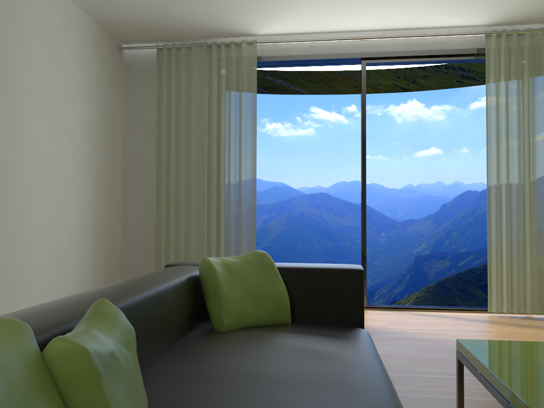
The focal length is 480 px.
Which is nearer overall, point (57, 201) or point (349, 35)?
point (57, 201)

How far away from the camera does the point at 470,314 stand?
4.40 meters

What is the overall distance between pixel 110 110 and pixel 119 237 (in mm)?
1260

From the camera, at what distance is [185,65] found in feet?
15.7

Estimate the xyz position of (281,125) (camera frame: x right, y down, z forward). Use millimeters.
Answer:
(202, -1756, 10897)

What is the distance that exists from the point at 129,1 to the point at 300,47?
1.67 meters

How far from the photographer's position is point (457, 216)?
10.3m

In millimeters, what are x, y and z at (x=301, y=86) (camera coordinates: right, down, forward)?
(671, -2651, 10945)

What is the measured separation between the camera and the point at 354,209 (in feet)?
35.4

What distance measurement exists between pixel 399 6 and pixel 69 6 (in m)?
2.70

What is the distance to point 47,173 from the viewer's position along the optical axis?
3.61 meters

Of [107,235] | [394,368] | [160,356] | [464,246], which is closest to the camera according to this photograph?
[160,356]

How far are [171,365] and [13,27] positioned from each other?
2.74m

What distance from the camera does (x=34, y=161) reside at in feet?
11.3

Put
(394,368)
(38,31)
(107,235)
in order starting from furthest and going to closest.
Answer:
1. (107,235)
2. (38,31)
3. (394,368)

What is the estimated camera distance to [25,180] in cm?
335

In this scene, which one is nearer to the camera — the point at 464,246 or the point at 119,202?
the point at 119,202

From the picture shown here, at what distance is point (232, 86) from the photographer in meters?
4.71

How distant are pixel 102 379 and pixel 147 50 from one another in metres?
4.63

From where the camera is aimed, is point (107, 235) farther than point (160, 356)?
Yes

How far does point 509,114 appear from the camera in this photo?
444 centimetres

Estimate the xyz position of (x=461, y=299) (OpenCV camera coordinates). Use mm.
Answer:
(3981, 1994, 10178)

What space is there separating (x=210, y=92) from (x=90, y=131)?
3.97 ft
